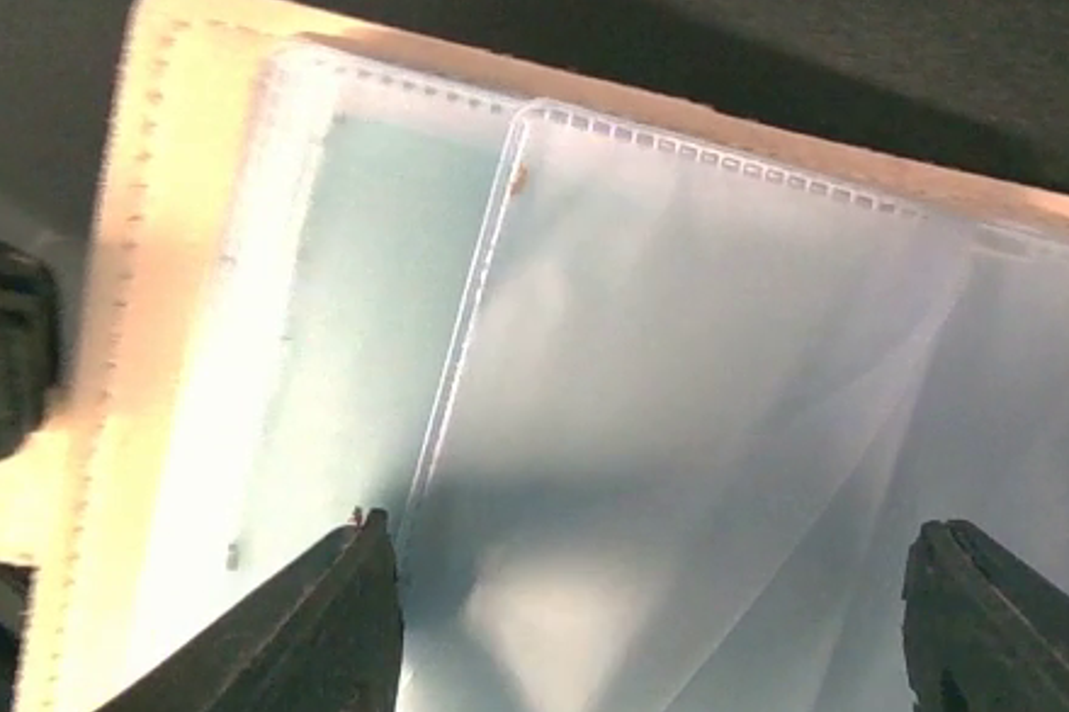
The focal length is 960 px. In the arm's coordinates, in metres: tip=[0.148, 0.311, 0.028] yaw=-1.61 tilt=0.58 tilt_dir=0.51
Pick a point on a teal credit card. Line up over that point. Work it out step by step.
Teal credit card: at (358, 302)
Spot straight below the gripper: (663, 565)
Offset right in the picture ≈ -0.028 m
Offset up in the picture ≈ 0.027 m
Picture right, in the arm's axes = (cos(yaw), sin(yaw)) = (cos(-1.61), sin(-1.61)) = (-0.039, -0.999)
Picture up, in the arm's axes = (-sin(yaw), cos(yaw)) = (0.999, -0.039)
Move = offset right × picture right + offset up × picture up = -0.028 × (-0.039, -0.999) + 0.027 × (0.999, -0.039) = (0.028, 0.027) m
Goal = tip + move = (0.148, 0.311) + (0.028, 0.027) = (0.176, 0.338) m
Distance to move = √(0.028² + 0.027²) = 0.039 m
Lined up already (within 0.02 m)? 0.039 ≥ 0.02, so no
